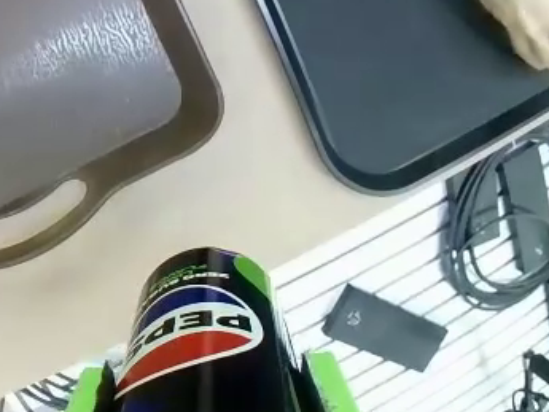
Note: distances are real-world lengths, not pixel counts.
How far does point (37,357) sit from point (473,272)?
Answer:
498 millimetres.
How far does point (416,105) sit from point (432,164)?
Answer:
46 millimetres.
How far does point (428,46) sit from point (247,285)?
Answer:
310 millimetres.
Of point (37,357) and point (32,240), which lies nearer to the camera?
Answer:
Point (32,240).
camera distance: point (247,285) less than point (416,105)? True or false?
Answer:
True.
